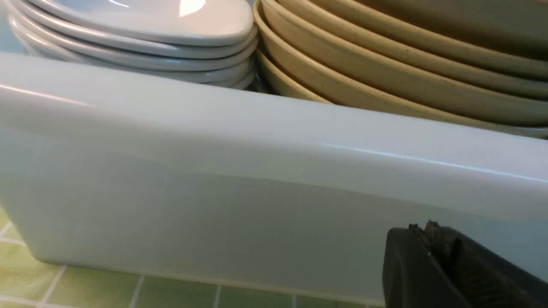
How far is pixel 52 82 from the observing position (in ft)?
0.46

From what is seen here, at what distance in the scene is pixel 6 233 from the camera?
0.23 metres

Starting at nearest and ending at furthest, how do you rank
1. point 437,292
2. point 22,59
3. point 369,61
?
1. point 437,292
2. point 22,59
3. point 369,61

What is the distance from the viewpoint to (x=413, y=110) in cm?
20.4

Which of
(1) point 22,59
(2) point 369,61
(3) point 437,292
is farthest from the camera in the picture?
(2) point 369,61

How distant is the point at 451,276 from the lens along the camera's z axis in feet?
0.30

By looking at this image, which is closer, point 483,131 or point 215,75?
point 483,131

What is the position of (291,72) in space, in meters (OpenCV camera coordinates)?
(0.010, -0.052, 0.231)

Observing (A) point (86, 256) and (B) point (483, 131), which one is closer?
(B) point (483, 131)

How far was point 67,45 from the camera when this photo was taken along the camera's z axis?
0.589 ft

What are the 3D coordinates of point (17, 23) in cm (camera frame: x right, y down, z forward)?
(-12.7, -6.7, 19.0)

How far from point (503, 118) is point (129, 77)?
7.40 inches

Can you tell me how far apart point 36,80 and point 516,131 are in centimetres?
23.4

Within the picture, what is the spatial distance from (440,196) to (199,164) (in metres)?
0.09

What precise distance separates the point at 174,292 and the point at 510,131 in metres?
0.21

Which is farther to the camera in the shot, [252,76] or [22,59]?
[252,76]

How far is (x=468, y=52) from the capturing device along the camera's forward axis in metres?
0.18

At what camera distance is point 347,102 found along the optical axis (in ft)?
0.71

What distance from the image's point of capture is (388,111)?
208 mm

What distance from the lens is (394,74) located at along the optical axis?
0.20 m

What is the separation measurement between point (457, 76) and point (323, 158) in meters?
0.10

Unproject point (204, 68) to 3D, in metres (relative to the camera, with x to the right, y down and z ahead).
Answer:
(-0.038, -0.048, 0.207)

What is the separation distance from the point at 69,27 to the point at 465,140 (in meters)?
0.18
